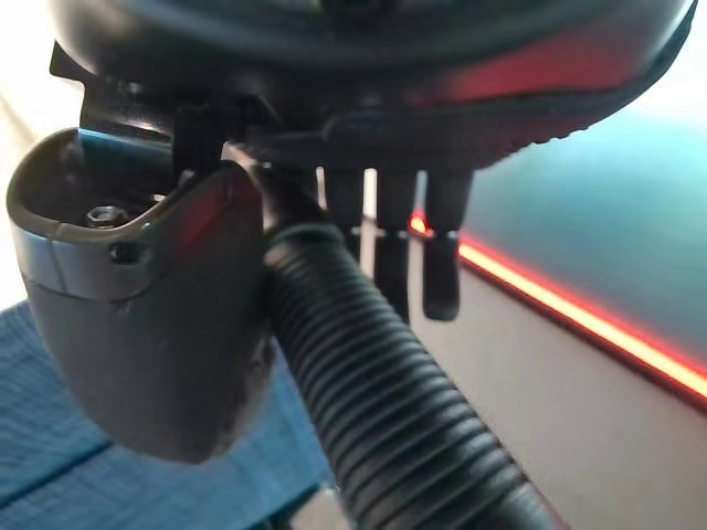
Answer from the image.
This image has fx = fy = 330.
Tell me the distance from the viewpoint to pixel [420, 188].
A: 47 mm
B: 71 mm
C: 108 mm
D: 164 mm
C: 108 mm

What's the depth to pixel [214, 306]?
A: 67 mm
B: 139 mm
A: 67 mm

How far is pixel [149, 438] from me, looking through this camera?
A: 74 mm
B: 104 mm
A: 74 mm

